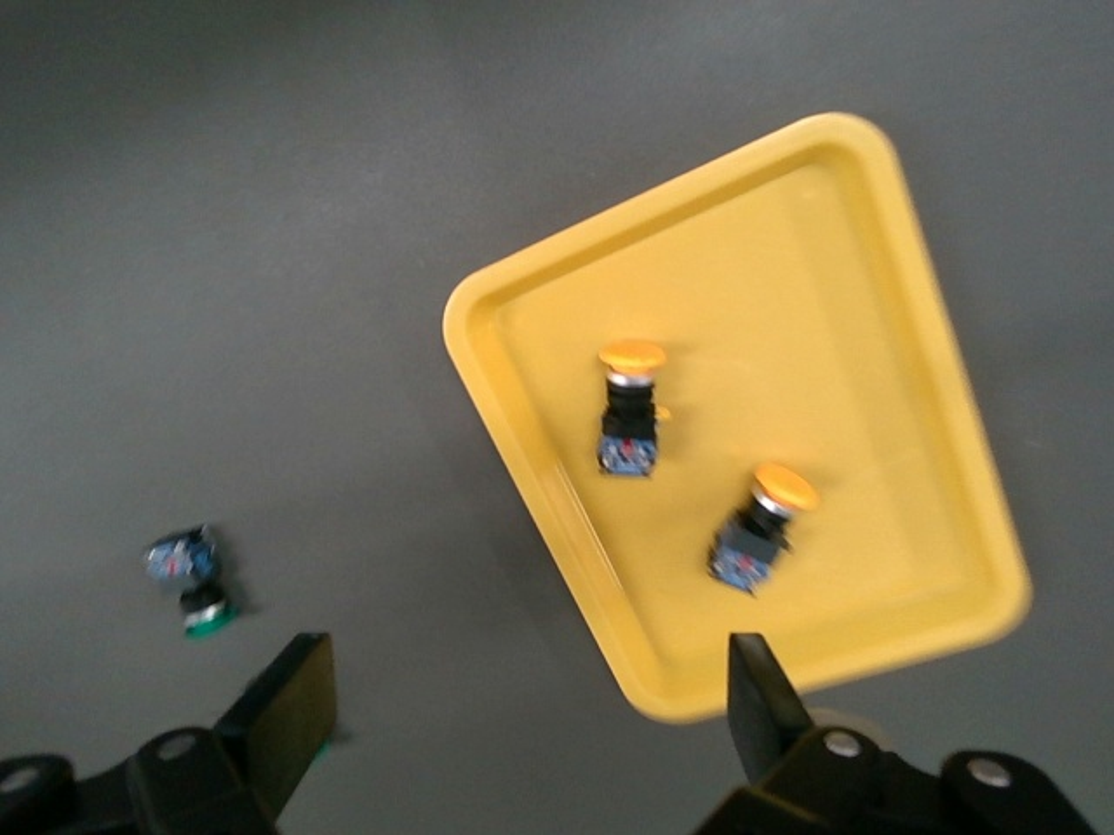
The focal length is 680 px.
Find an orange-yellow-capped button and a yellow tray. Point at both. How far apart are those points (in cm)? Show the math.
Orange-yellow-capped button: pixel (778, 482), depth ~ 40.1 cm
Yellow tray: pixel (775, 268), depth ~ 39.0 cm
Gap in the image plane ~ 12.5 cm
Depth gap = 40.1 - 39.0 = 1.1 cm
Straight-line distance = sqrt(gap in the image plane**2 + depth gap**2) = sqrt(12.5**2 + 1.1**2) = 12.5 cm
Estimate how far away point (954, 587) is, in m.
0.43
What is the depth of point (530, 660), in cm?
50.8
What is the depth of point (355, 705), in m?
0.55
